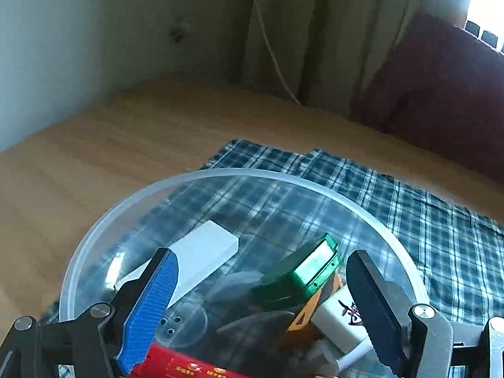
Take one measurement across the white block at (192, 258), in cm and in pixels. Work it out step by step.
Actual size ≈ 3.3 cm
Edge pixels: (177, 240), (207, 276)
Apparent size = √((207 − 177)² + (276 − 240)²) = 47 px
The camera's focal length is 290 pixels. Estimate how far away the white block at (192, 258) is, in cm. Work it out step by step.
Depth = focal length × actual size / apparent size = 290 × 3.3 / 47 = 20.4 cm
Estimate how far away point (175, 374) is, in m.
0.11
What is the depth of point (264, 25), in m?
0.63
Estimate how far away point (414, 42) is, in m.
0.49
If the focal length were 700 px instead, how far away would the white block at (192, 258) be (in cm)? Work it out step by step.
Depth = focal length × actual size / apparent size = 700 × 3.3 / 47 = 49.1 cm
